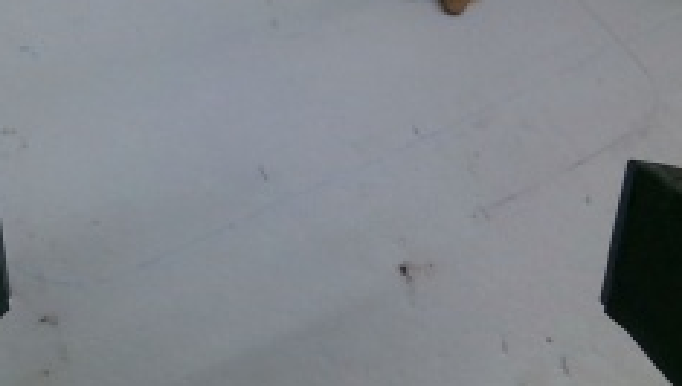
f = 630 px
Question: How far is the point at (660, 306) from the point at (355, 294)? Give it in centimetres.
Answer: 12.1

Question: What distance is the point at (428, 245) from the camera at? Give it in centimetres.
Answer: 22.5

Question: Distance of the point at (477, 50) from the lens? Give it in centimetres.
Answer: 27.9

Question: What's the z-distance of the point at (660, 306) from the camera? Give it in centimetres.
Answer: 9.4

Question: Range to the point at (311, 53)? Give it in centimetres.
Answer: 25.0

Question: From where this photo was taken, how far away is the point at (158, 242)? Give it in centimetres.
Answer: 19.4

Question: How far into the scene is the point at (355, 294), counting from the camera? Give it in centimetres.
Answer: 20.8

